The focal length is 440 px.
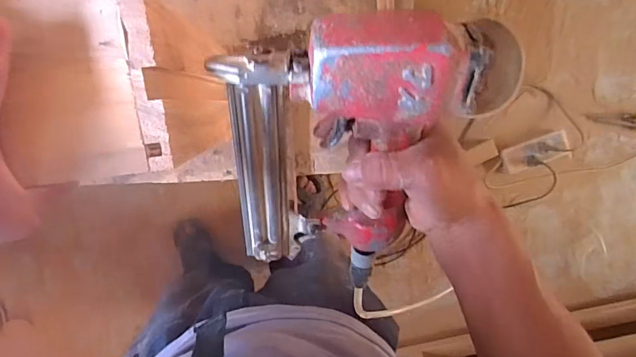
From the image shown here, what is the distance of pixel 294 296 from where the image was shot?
0.60 metres

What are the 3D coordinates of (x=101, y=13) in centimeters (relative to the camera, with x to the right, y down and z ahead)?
(-12.9, -9.8, 26.0)

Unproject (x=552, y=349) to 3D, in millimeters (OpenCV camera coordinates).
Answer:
(185, 136, 356)

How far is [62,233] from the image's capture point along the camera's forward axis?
1.33m

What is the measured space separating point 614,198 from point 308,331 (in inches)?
47.22

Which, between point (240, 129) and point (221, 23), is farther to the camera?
point (221, 23)

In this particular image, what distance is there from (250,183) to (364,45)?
151 millimetres

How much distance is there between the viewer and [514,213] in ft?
4.47

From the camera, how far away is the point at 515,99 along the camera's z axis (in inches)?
50.88

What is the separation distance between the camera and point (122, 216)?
1335mm

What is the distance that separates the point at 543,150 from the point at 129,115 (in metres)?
1.27

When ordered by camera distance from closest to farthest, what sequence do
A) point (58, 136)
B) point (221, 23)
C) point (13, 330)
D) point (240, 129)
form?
point (58, 136), point (240, 129), point (221, 23), point (13, 330)

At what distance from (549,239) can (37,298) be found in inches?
62.66

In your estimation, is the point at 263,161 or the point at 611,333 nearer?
the point at 263,161

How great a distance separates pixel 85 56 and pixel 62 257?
1305mm

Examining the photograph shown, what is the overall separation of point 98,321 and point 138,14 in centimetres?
140.4

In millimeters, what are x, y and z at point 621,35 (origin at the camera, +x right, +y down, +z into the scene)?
(862, -407, 1306)

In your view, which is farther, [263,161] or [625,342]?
[625,342]

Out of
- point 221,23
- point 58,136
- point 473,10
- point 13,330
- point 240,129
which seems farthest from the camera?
point 13,330

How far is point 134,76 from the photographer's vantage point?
10.52 inches

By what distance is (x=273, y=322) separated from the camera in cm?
51.0

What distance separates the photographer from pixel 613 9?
50.09 inches

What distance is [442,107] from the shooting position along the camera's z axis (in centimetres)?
28.6
